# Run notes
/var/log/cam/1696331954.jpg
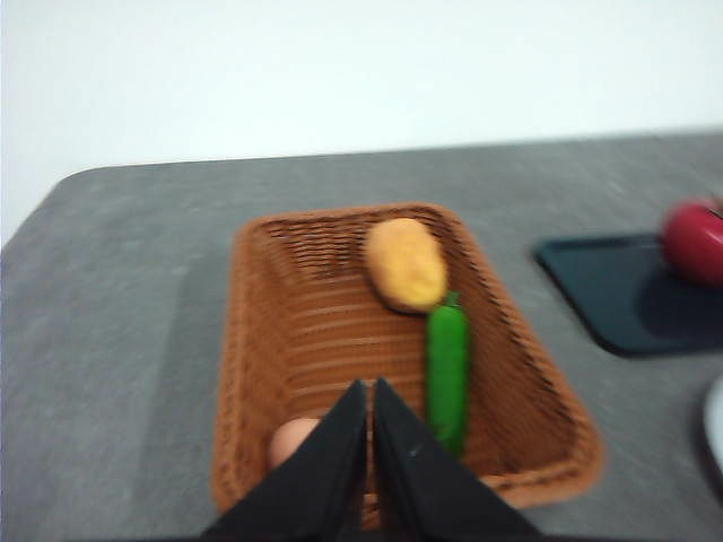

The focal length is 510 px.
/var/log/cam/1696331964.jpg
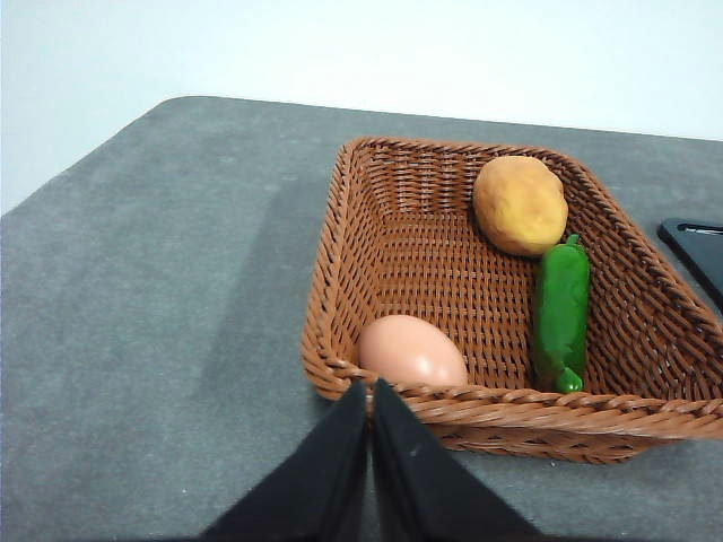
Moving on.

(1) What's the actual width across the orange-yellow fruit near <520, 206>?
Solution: 67 mm
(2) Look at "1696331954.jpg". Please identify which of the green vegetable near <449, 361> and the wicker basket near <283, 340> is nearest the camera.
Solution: the green vegetable
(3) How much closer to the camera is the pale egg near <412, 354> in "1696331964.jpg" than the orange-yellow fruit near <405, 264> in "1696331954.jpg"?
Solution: 159 mm
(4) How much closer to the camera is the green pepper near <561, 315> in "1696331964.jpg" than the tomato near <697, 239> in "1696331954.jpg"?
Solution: 152 mm
